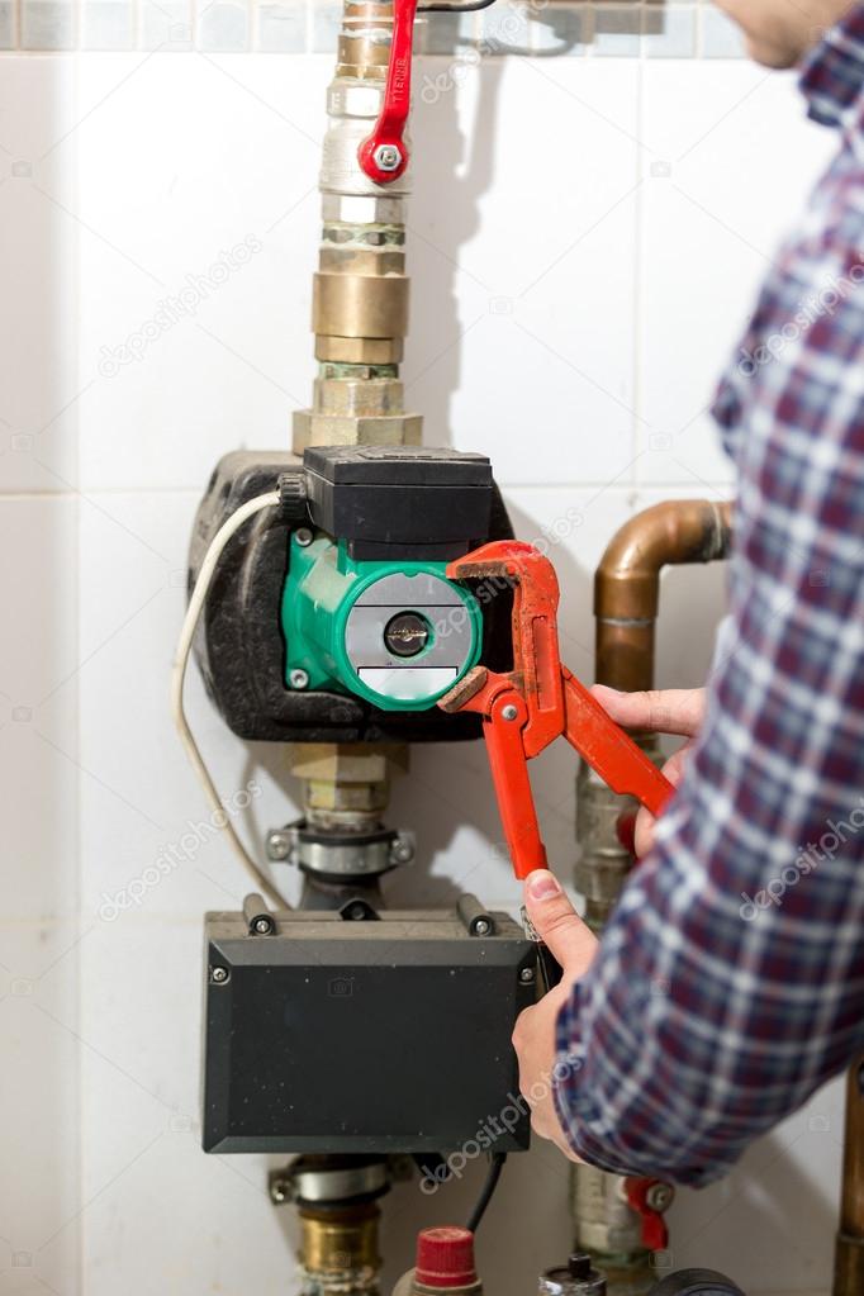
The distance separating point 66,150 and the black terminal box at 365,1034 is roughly 0.48 meters.
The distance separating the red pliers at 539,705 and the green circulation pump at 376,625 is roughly 0.08 meters.
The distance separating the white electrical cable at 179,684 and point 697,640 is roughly 0.31 meters.
